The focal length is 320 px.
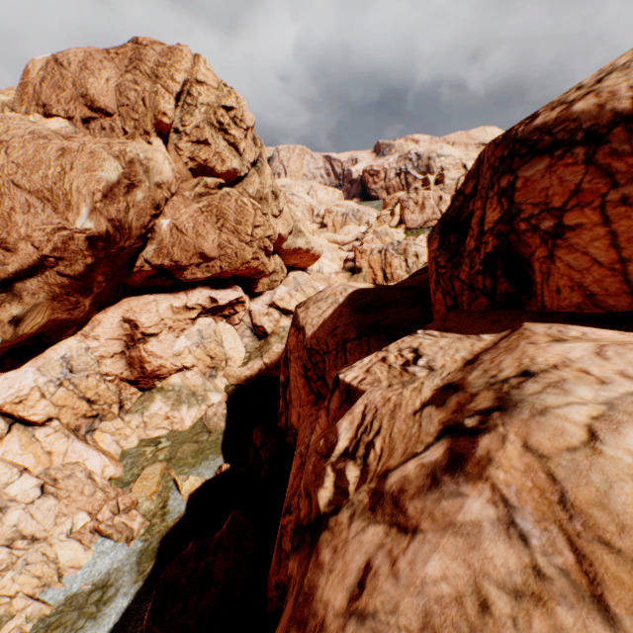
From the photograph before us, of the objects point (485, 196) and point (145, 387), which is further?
point (145, 387)

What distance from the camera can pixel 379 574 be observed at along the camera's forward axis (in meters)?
4.02

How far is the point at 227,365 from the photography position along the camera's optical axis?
122ft

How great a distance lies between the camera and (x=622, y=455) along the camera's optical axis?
12.0ft

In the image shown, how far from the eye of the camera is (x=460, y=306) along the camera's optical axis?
11.2 meters

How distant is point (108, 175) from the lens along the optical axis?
2341 centimetres

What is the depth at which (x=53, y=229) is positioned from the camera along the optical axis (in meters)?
21.0

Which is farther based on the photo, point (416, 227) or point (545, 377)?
point (416, 227)

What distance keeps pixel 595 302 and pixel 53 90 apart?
4233 centimetres

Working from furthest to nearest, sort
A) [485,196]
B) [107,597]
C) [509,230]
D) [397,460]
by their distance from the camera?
[107,597] > [485,196] > [509,230] > [397,460]

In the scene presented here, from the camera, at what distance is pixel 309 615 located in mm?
4164

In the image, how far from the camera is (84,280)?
24.4 metres

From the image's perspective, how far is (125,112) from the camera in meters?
29.8

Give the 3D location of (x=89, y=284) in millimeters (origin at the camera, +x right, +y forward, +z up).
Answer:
(-18378, 25625, 2603)

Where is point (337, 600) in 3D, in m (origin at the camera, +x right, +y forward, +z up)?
(0.27, 4.07, -3.66)

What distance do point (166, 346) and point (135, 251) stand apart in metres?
9.35

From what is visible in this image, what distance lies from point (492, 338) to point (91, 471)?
27846 millimetres

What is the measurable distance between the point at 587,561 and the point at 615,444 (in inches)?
55.1

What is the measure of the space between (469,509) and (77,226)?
27076 millimetres

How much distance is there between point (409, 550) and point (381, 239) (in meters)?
54.0

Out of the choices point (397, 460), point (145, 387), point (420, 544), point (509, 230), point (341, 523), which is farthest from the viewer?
point (145, 387)

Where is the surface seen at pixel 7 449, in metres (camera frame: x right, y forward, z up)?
(-21.77, 22.30, -9.37)

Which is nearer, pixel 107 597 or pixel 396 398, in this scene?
pixel 396 398
